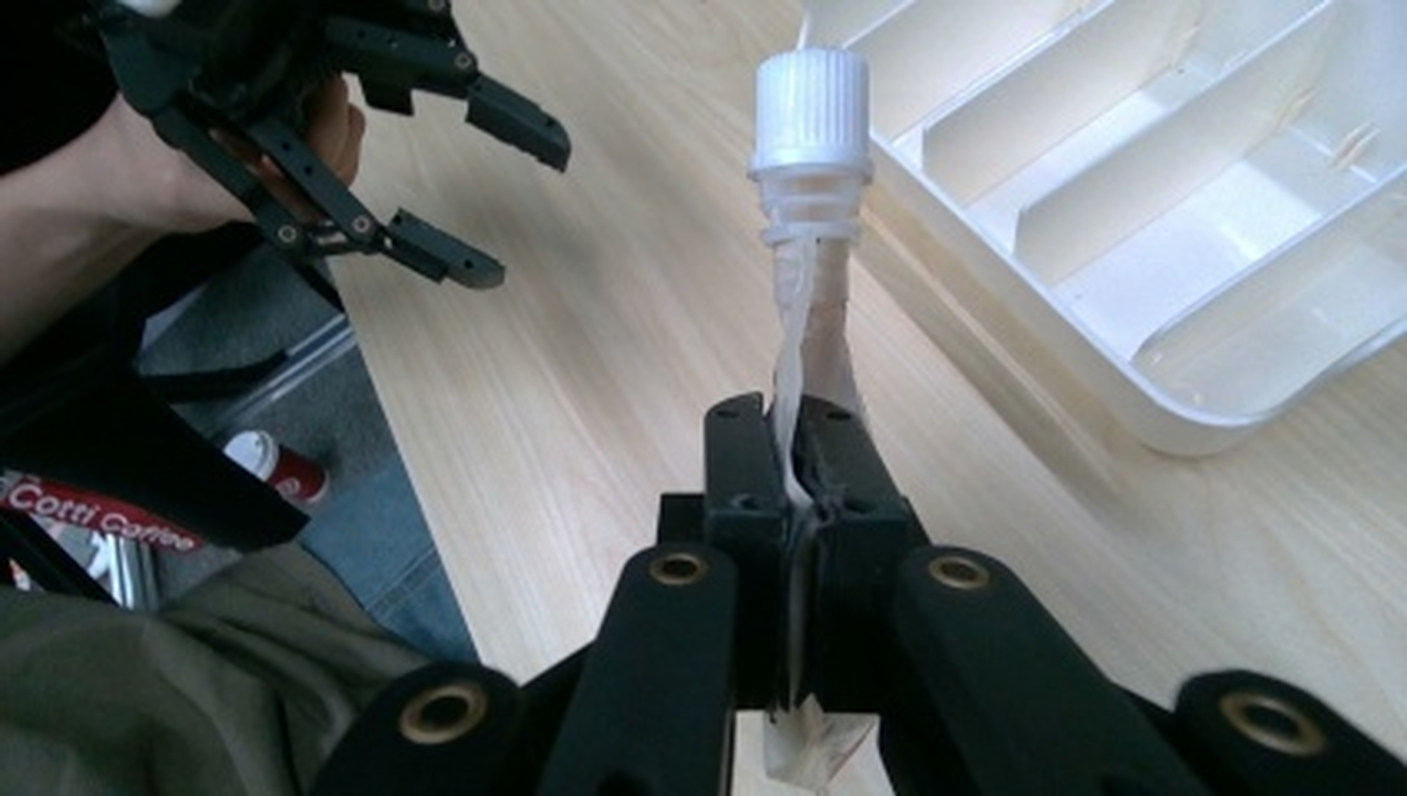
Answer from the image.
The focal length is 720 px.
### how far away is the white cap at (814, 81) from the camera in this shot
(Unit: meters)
~0.102 m

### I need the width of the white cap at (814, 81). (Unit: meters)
~0.016 m

